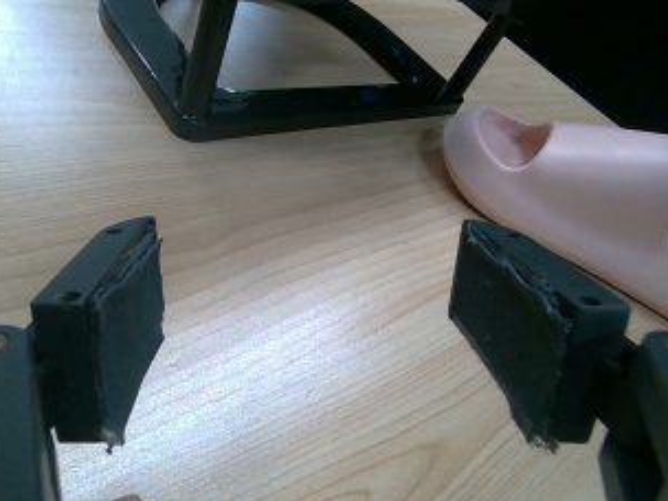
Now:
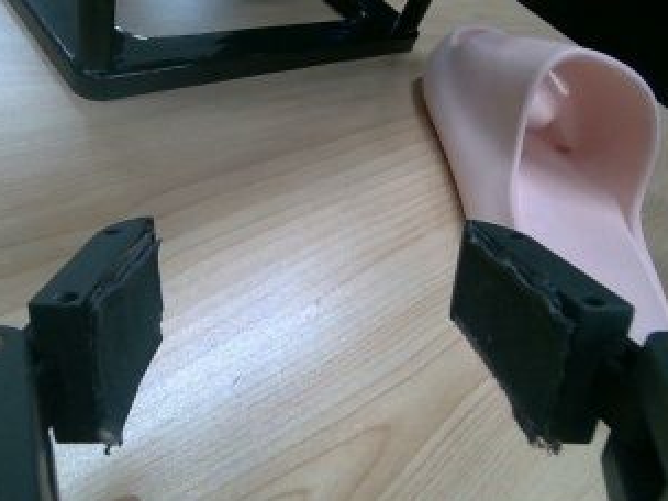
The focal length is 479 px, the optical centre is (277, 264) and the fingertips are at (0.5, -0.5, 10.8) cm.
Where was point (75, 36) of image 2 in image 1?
[176, 86]
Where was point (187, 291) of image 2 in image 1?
[269, 312]
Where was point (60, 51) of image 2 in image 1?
[164, 98]
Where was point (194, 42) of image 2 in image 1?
[274, 97]
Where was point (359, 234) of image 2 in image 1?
[410, 276]
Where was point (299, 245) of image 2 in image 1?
[361, 281]
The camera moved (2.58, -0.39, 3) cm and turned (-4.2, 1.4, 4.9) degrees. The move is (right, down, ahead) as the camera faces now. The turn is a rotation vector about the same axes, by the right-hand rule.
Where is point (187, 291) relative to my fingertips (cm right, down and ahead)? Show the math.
Same point in image 1: (269, 312)
Lens distortion: small
Without the rotation = (269, 312) rotated by (4.2, -1.4, -4.9) degrees = (260, 278)
Disparity in x = 260 - 187 = 73 px
Pixels from centre = 260 - 277 = -17 px
Depth = (focal length × move right - pixels from centre × move ahead) / disparity = (479 × 2.58 - (-17) × 3) / 73 = (1235.82 - (-51)) / 73 = 1286.82 / 73 = 17.6 cm
Right of the camera = (x - centre x) × depth / focal length = (187 - 277) × 17.6 / 479 = -3.3 cm
Down from the camera = (y - centre y) × depth / focal length = (291 - 264) × 17.6 / 479 = 1.0 cm
Offset = (right, down, depth) - fingertips = (-3.3, 1.0, 17.6) - (0.5, -0.5, 10.8) = (-3.8, 1.5, 6.8) cm
Is that point where the fingertips would close? no
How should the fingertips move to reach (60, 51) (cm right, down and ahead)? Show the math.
Same point in image 1: (164, 98)
Lens distortion: small
Without the rotation = (164, 98) rotated by (4.2, -1.4, -4.9) degrees = (132, 68)
Disparity in x = 132 - 60 = 72 px
Pixels from centre = 132 - 277 = -145 px
Depth = (focal length × move right - pixels from centre × move ahead) / disparity = (479 × 2.58 - (-145) × 3) / 72 = (1235.82 - (-435)) / 72 = 1670.82 / 72 = 23.2 cm
Right of the camera ≈ -10.7 cm
Down from the camera ≈ -10.5 cm
Offset = (right, down, depth) - fingertips = (-10.7, -10.5, 23.2) - (0.5, -0.5, 10.8) = (-11.2, -10.0, 12.4) cm
Is that point where the fingertips would close? no
